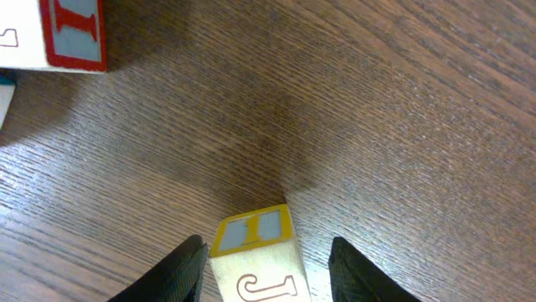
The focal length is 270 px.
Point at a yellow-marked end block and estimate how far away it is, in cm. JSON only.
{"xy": [255, 255], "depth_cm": 8.8}
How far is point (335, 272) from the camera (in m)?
0.087
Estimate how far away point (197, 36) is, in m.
0.105
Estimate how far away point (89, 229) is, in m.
0.122
